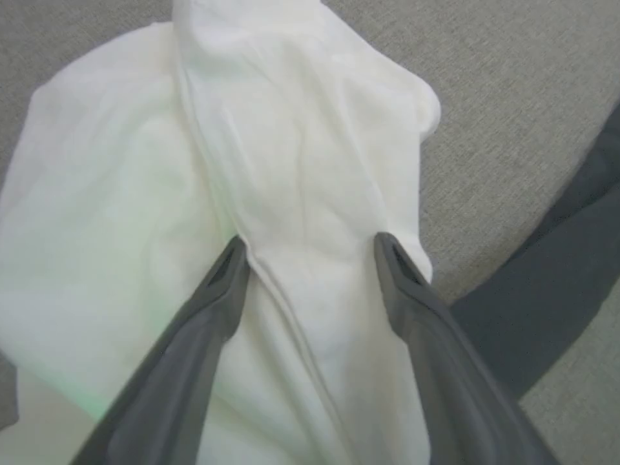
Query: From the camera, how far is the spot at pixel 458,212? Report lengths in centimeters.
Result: 15 centimeters
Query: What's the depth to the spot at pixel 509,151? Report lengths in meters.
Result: 0.17 meters
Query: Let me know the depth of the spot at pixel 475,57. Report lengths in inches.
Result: 7 inches
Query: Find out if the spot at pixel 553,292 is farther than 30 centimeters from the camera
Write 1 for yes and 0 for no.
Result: 0
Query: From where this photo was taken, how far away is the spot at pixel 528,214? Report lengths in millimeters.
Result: 161 millimeters
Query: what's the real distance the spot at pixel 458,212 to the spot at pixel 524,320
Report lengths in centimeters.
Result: 6 centimeters
